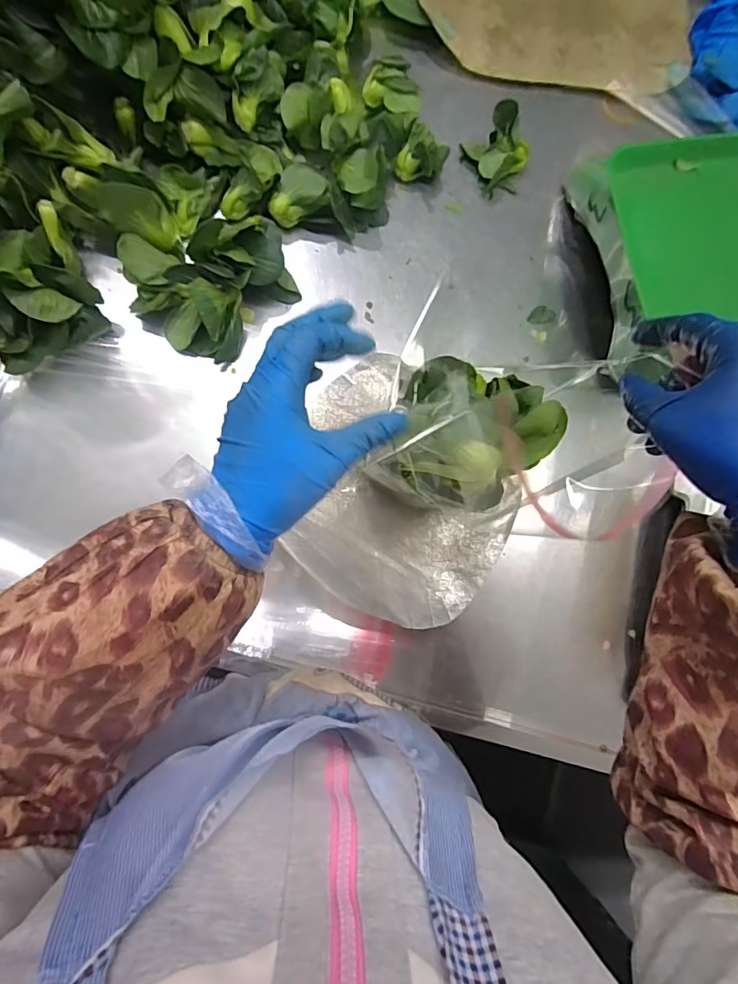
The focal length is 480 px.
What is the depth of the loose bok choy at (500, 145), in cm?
56.6
